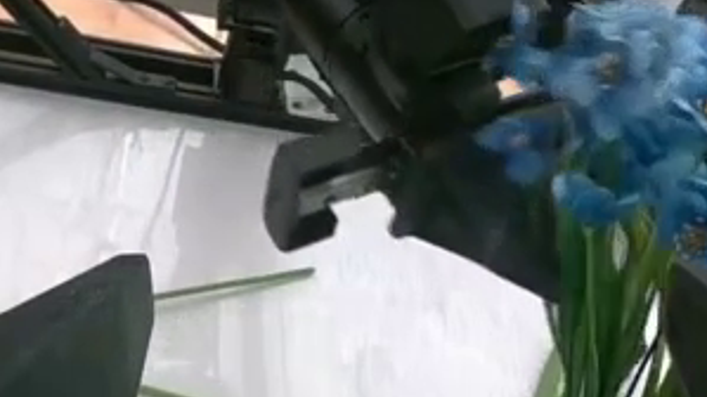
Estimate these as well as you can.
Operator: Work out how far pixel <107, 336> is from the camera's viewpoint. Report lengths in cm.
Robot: 8.9 centimeters.
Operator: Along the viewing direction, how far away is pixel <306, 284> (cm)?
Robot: 54.9 centimeters.
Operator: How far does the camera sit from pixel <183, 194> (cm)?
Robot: 58.0 centimeters.
